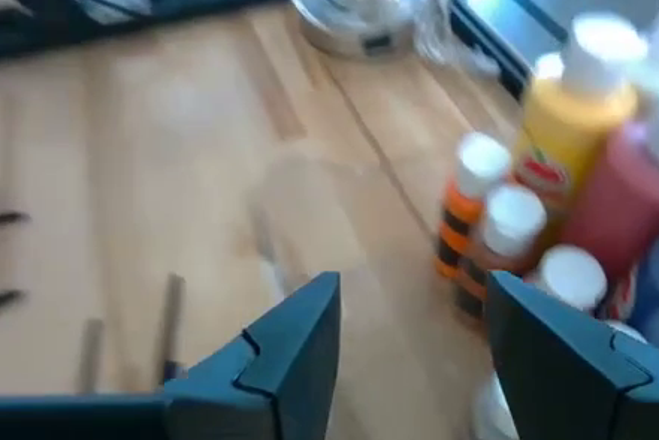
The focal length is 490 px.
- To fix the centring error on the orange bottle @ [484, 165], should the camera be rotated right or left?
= right
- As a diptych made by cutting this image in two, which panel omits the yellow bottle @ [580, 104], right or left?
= left
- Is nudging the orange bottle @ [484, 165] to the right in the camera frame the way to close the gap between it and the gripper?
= no
